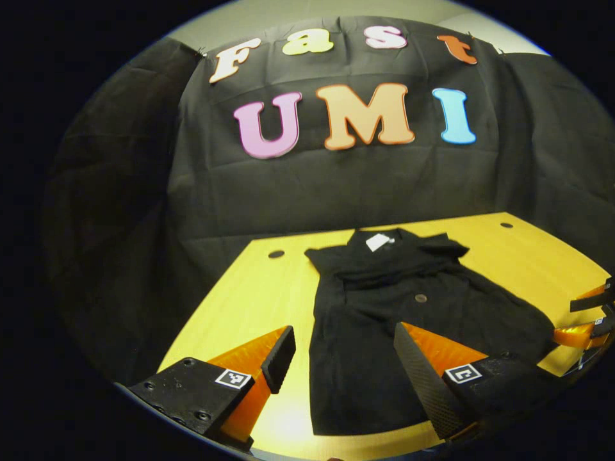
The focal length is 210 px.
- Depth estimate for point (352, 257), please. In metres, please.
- 0.433 m
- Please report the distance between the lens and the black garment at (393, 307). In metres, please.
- 0.275 m
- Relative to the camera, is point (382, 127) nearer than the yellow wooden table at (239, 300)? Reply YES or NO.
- NO
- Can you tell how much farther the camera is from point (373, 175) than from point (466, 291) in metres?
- 0.433 m
